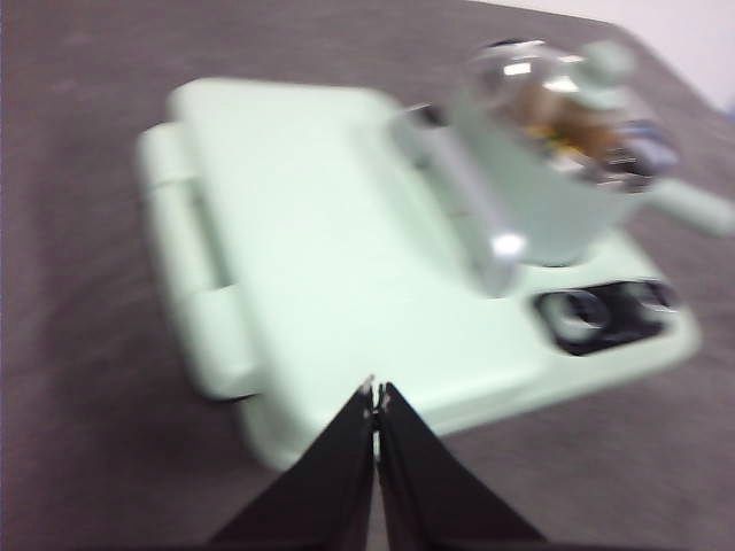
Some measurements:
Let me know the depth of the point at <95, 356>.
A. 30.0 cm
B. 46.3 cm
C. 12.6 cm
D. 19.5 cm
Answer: A. 30.0 cm
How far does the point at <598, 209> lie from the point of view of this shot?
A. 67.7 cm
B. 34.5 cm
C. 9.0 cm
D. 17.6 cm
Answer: B. 34.5 cm
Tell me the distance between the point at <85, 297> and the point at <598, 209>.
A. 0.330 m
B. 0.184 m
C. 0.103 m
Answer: A. 0.330 m
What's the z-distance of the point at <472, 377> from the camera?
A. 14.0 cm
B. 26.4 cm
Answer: B. 26.4 cm
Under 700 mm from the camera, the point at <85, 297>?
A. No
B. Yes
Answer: B. Yes
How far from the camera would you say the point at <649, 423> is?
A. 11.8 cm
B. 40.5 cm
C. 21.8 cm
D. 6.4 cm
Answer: B. 40.5 cm
